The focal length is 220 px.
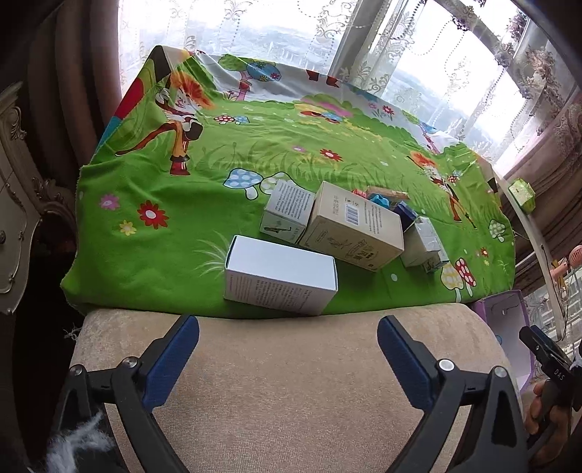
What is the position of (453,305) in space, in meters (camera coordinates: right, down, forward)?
(0.216, 0.069, 0.227)

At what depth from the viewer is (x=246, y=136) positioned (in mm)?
321

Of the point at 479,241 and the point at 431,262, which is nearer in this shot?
the point at 431,262

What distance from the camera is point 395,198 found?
0.286 metres

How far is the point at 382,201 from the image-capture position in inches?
9.78

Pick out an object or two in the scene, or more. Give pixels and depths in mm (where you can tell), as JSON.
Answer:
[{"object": "small white box", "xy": [287, 212], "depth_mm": 198}, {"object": "carved dresser", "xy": [14, 203]}, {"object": "silver-white box", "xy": [426, 243], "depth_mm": 228}, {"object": "green cartoon cloth", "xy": [163, 233], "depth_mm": 198}, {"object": "beige barcode box", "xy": [353, 229], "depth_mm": 194}]

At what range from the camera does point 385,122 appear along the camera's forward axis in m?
0.545

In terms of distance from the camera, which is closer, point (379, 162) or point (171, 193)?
point (171, 193)

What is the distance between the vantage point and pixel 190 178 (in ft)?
0.793

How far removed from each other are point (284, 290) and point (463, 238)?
0.408 meters

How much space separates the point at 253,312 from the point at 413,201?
1.102 feet

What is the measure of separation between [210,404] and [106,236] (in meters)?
0.170

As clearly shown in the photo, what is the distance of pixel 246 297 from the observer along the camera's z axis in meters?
0.174

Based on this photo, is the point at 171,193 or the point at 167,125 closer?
the point at 171,193

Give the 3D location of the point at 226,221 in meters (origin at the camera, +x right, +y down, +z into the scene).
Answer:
(-0.063, -0.031, 0.225)

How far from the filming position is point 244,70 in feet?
1.417

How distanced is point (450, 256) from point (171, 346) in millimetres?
392

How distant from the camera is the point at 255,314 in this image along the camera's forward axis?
18.2 centimetres
